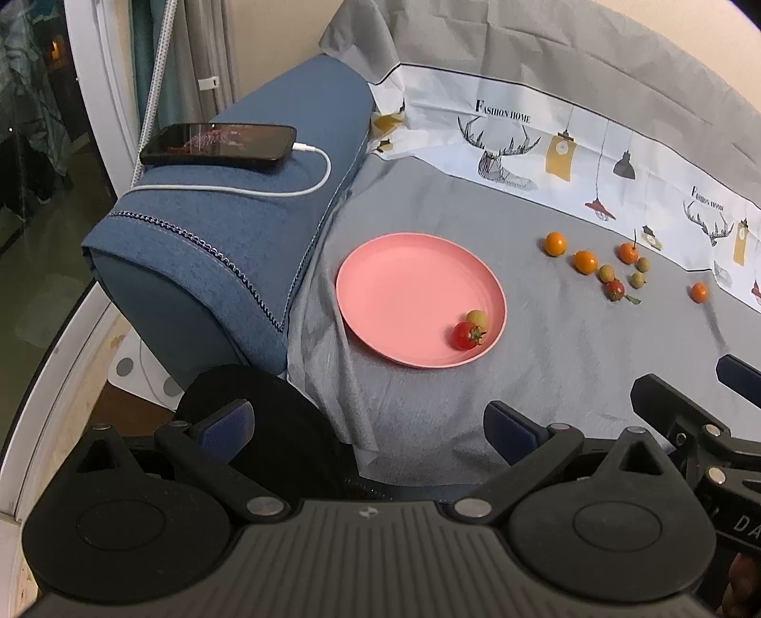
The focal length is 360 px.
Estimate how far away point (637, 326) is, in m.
0.431
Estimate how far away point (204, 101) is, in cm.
68.6
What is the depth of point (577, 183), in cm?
63.8
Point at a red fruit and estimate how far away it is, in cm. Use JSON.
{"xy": [466, 335], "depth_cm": 37.3}
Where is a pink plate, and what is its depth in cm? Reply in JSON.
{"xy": [403, 288], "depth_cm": 42.7}
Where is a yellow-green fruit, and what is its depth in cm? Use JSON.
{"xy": [606, 273], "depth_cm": 47.3}
